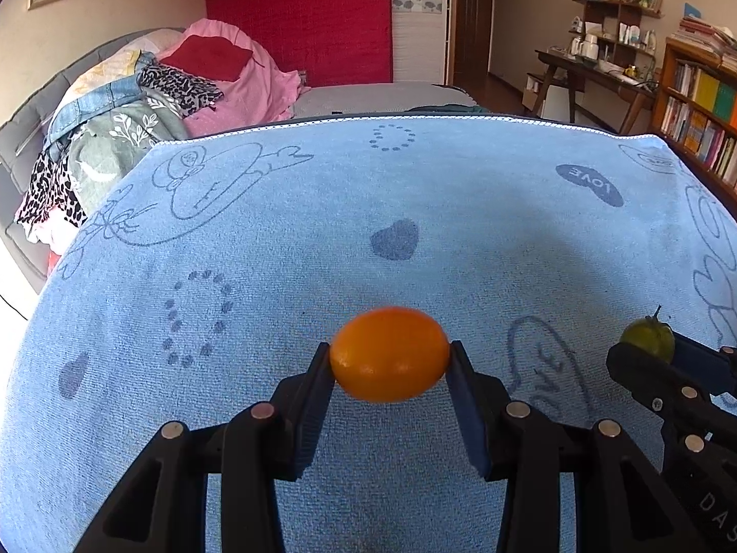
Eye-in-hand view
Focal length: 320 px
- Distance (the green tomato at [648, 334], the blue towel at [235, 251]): 23 centimetres
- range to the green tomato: 10 centimetres
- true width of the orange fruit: 4 centimetres
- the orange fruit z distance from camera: 10 centimetres
